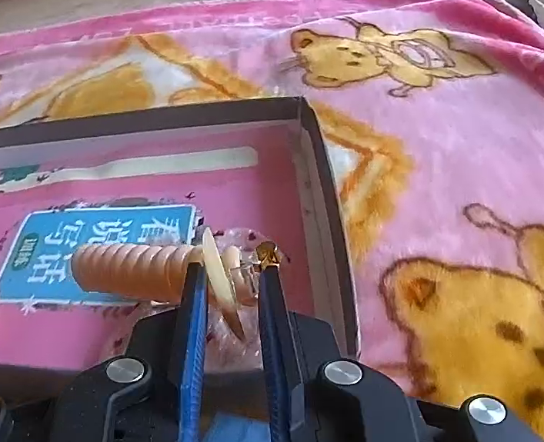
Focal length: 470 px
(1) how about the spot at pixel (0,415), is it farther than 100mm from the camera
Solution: no
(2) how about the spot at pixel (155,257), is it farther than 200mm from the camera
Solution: no
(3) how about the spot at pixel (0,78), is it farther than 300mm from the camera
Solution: yes
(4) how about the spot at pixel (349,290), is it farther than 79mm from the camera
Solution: yes
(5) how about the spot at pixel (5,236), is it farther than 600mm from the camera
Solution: no
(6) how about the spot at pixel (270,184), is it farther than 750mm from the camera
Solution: no
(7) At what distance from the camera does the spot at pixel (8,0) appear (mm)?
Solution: 1134
